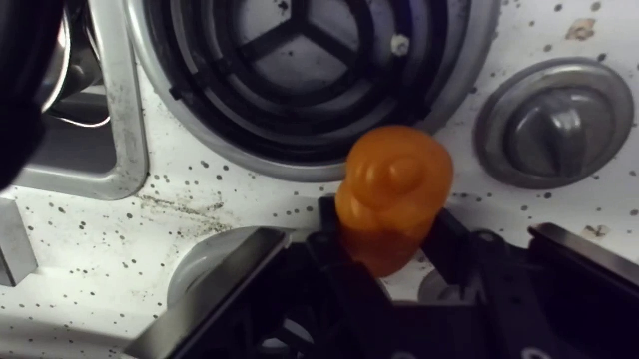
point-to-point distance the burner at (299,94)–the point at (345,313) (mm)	96
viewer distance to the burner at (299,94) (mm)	153
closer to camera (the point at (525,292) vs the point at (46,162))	point at (525,292)
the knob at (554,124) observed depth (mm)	132
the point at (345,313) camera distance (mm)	85
